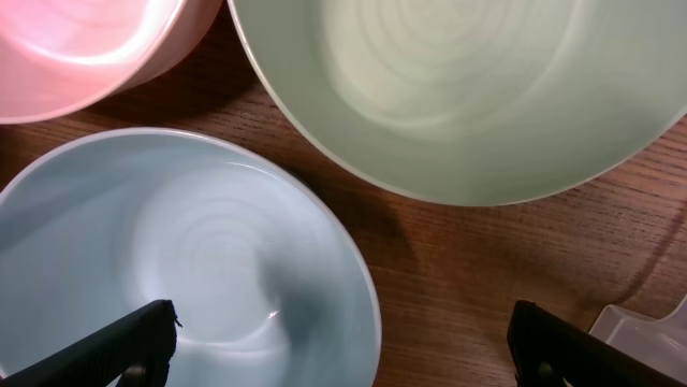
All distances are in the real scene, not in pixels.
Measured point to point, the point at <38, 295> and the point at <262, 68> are 11 centimetres apart.
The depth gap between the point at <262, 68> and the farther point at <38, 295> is 3 centimetres.
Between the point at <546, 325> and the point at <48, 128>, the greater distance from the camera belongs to the point at <48, 128>.
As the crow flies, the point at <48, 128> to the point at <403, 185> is 14 centimetres.
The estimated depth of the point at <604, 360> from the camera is 6 centimetres.
